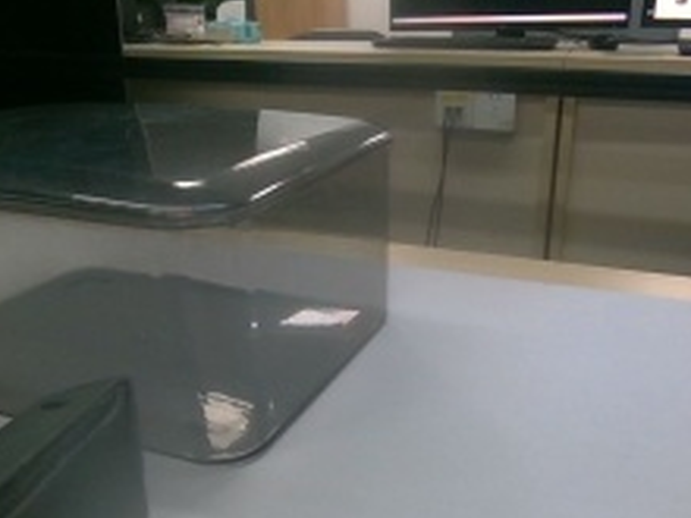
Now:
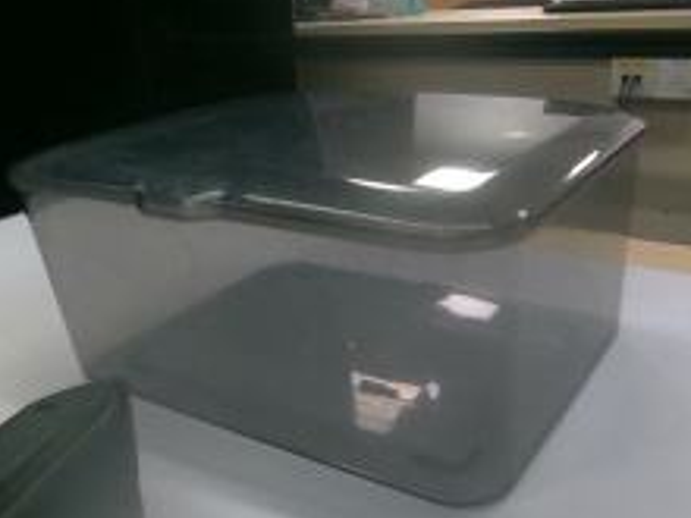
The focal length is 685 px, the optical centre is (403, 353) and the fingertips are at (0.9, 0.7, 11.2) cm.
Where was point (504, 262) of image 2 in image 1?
[238, 242]
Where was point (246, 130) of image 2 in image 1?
[18, 130]
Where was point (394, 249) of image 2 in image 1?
[132, 229]
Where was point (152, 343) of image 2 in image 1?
out of view
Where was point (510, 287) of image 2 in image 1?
[246, 262]
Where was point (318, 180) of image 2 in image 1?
[72, 171]
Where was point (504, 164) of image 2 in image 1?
[247, 159]
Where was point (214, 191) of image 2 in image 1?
out of view
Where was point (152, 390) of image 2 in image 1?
out of view
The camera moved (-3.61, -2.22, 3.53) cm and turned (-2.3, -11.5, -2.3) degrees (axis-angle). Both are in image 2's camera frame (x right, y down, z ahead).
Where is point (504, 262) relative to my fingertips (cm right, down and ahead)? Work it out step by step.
Match in image 1: (238, 242)
Lens distortion: small
With the camera's turn undone = (238, 242) rotated by (2.3, 11.5, 2.3) degrees = (383, 213)
Parallax in x = 383 − 504 = -121 px
Pixels from centre = 383 − 403 = -20 px
Depth = (focal length × move right − pixels from centre × move ahead) ÷ parallax = (685 × (-3.61) − (-20) × 3.53) ÷ (-121) = (-2472.85 − (-70.6)) ÷ (-121) = -2402.25 ÷ (-121) = 19.9 cm
Right of the camera = (x − centre x) × depth ÷ focal length = (504 − 403) × 19.9 ÷ 685 = 2.9 cm
Down from the camera = (y − centre y) × depth ÷ focal length = (262 − 353) × 19.9 ÷ 685 = -2.6 cm
From the fingertips = (right, down, depth) − fingertips = (2.9, -2.6, 19.9) − (0.9, 0.7, 11.2) = (2.0, -3.3, 8.7) cm
If I closed now, would that point be between the fingertips? no
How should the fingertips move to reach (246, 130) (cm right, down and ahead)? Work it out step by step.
Match in image 1: (18, 130)
Lens distortion: small
With the camera's turn undone = (18, 130) rotated by (2.3, 11.5, 2.3) degrees = (188, 108)
Parallax in x = 188 − 246 = -58 px
Pixels from centre = 188 − 403 = -215 px
Depth = (focal length × move right − pixels from centre × move ahead) ÷ parallax = (685 × (-3.61) − (-215) × 3.53) ÷ (-58) = (-2472.85 − (-758.95)) ÷ (-58) = -1713.9 ÷ (-58) = 29.6 cm
Right of the camera = (x − centre x) × depth ÷ focal length = (246 − 403) × 29.6 ÷ 685 = -6.8 cm
Down from the camera = (y − centre y) × depth ÷ focal length = (130 − 353) × 29.6 ÷ 685 = -9.6 cm
From the fingertips = (right, down, depth) − fingertips = (-6.8, -9.6, 29.6) − (0.9, 0.7, 11.2) = (-7.7, -10.3, 18.4) cm
If I closed now, would that point be between the fingertips? no
